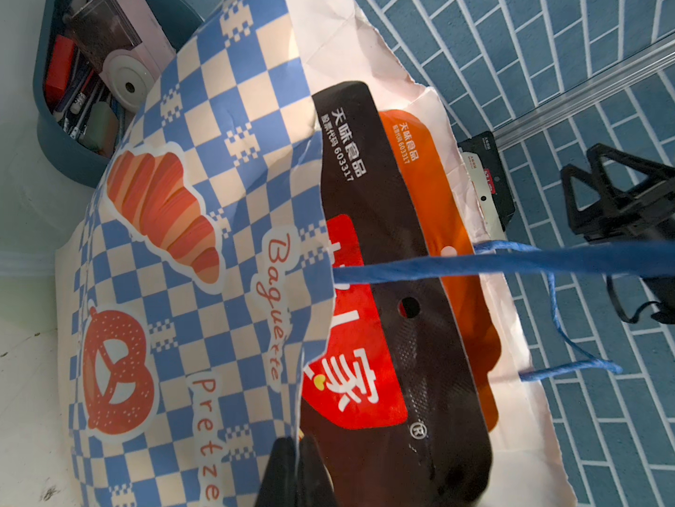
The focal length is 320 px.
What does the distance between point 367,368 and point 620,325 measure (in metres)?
0.67

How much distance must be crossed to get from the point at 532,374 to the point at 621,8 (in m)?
0.62

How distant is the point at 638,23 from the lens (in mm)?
582

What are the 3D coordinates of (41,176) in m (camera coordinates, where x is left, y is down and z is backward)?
(0.258, -0.063, -0.244)

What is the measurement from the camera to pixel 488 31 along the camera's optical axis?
0.53 meters

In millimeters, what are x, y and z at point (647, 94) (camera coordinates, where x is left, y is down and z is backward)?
(-541, -263, -650)

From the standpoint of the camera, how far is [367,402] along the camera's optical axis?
0.15 m

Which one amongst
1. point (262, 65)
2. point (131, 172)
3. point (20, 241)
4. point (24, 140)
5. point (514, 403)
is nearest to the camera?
point (262, 65)

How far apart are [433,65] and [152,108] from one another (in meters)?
0.55

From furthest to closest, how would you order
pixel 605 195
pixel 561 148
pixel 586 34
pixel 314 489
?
1. pixel 561 148
2. pixel 586 34
3. pixel 605 195
4. pixel 314 489

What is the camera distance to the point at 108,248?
146 mm

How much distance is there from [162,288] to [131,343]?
0.103 feet

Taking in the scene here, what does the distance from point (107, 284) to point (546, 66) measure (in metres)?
0.75

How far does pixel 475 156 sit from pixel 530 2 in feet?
0.69

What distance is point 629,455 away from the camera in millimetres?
591

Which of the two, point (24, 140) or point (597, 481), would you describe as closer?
point (24, 140)

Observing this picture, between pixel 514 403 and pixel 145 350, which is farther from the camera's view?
pixel 514 403

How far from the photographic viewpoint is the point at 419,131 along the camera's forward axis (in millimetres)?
179

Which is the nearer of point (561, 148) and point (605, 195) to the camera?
point (605, 195)

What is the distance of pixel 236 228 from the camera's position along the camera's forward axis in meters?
0.12

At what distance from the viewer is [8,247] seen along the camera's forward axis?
212 mm

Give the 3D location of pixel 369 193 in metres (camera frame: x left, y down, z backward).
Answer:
(-0.013, -0.025, -0.148)

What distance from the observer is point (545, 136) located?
28.76 inches
